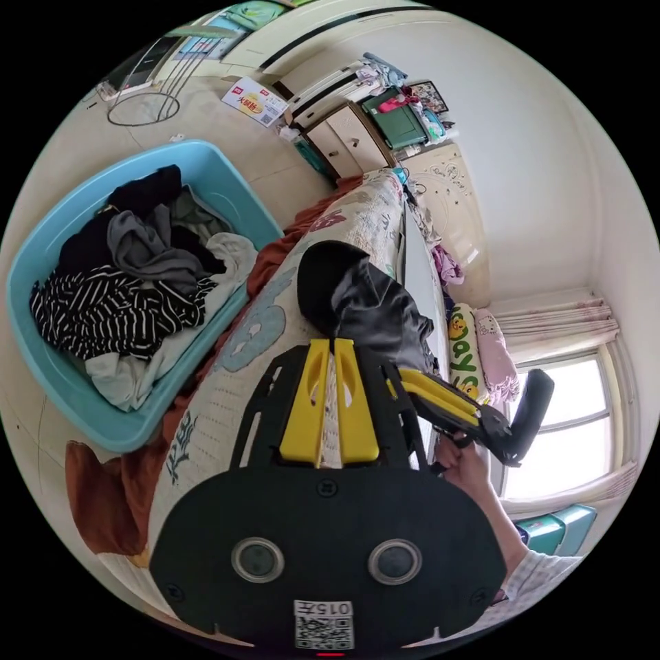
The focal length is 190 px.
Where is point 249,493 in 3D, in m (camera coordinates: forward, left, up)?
(0.042, 0.024, -0.046)

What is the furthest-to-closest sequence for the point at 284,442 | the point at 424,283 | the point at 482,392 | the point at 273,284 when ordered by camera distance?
the point at 482,392 → the point at 424,283 → the point at 273,284 → the point at 284,442

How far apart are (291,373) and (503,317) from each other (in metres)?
2.62

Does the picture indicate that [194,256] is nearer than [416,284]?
Yes

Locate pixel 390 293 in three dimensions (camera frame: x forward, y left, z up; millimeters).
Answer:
(291, -90, 69)

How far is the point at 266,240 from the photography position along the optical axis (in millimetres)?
422

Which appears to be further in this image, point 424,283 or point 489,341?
point 489,341

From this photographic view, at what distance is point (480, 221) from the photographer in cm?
135.0

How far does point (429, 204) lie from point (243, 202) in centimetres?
169.9

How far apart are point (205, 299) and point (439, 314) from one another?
4.032ft

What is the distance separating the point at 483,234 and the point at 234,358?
232.2cm

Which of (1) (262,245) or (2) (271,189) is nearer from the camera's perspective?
(1) (262,245)

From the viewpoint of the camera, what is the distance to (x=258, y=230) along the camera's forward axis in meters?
0.41

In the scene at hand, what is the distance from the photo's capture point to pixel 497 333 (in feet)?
4.14

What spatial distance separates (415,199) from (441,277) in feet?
2.72

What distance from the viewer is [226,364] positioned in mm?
162

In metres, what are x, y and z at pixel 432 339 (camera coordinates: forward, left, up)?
(0.619, -0.345, -0.007)

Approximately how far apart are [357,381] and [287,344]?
101 millimetres

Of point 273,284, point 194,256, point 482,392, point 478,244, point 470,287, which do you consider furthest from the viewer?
point 470,287

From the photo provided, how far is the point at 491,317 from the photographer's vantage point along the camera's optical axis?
54.67 inches

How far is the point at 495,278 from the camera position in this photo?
175.5 centimetres

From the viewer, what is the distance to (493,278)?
1759 millimetres

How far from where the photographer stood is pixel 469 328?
1423 mm
